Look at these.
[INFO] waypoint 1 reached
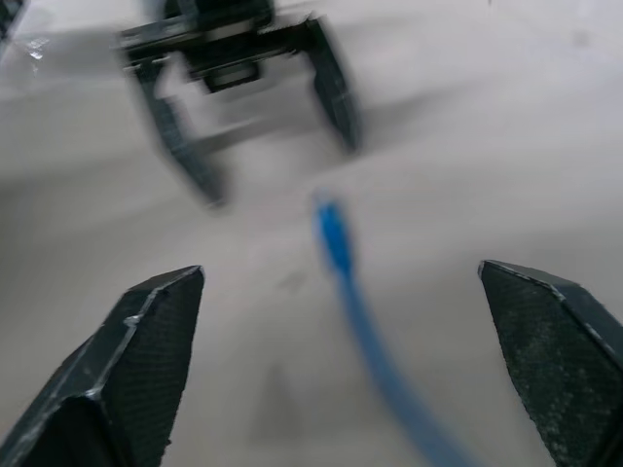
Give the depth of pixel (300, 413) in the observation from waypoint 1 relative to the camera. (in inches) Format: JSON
{"answer_in": 4.4}
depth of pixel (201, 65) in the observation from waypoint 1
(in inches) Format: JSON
{"answer_in": 7.4}
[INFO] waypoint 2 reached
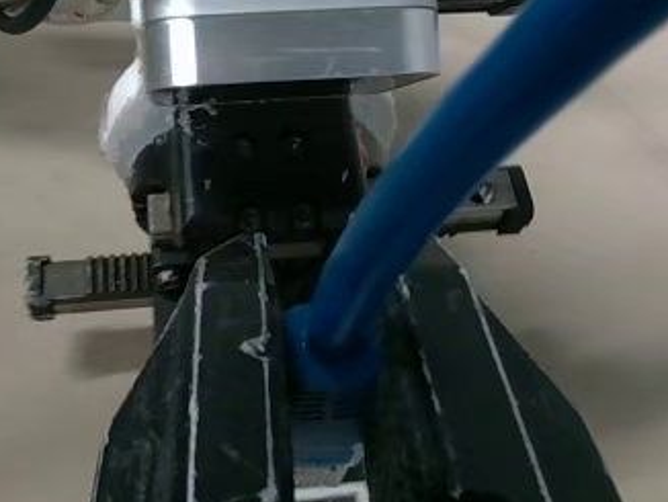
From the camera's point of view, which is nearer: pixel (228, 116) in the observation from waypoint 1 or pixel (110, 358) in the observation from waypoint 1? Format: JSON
{"answer": "pixel (110, 358) in the observation from waypoint 1"}
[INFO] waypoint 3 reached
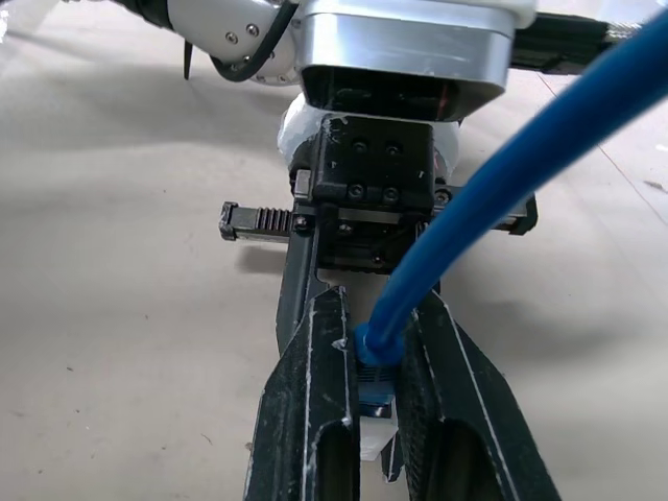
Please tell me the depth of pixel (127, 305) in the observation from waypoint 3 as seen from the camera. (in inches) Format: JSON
{"answer_in": 5.6}
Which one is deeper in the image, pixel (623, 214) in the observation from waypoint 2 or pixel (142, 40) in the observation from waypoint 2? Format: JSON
{"answer": "pixel (623, 214) in the observation from waypoint 2"}
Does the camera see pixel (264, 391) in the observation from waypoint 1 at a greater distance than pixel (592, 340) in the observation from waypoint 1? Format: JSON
{"answer": true}
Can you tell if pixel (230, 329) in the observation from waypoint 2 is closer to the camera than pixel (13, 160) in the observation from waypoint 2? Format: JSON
{"answer": true}
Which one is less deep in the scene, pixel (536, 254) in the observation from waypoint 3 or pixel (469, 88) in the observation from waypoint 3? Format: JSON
{"answer": "pixel (469, 88) in the observation from waypoint 3"}
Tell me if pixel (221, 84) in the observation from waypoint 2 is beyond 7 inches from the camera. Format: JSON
{"answer": false}
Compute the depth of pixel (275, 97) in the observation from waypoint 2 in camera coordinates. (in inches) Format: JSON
{"answer_in": 5.3}
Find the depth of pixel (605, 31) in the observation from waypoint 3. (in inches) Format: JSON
{"answer_in": 4.4}
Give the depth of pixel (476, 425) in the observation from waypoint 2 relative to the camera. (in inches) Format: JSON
{"answer_in": 2.6}
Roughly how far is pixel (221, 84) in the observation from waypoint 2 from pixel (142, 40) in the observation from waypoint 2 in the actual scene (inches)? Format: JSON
{"answer_in": 0.5}
